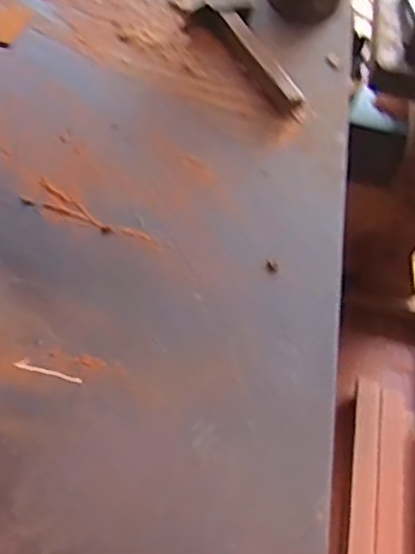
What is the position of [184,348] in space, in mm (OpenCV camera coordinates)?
(-24, 73, 703)

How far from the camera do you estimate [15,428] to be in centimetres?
61.5

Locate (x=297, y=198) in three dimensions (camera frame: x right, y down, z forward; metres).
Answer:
(0.111, -0.098, 0.859)

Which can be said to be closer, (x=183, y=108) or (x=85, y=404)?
(x=85, y=404)

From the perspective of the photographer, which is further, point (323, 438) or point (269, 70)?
point (269, 70)

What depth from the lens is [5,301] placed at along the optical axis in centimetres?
67.9

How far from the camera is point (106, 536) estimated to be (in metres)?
0.583

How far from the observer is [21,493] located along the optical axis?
0.583 metres

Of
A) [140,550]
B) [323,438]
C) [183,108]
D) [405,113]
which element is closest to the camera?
[140,550]

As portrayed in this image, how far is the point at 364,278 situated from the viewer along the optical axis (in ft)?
5.861

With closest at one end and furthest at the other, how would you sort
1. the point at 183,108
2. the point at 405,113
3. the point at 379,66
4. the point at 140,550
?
the point at 140,550, the point at 183,108, the point at 379,66, the point at 405,113

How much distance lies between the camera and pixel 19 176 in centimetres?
78.1

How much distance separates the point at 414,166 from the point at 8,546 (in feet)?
3.960

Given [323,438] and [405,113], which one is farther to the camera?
[405,113]

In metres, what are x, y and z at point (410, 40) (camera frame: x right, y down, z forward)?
(0.324, -0.380, 1.113)

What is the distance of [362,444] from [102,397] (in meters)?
1.013

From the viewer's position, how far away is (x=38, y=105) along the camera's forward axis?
33.19 inches

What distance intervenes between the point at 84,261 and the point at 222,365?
0.612 ft

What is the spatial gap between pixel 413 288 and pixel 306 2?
0.937 m

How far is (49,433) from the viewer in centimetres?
62.0

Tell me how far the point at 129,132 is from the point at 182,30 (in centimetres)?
24.1

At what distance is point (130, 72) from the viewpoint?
0.930 metres

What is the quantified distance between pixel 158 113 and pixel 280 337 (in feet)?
1.123
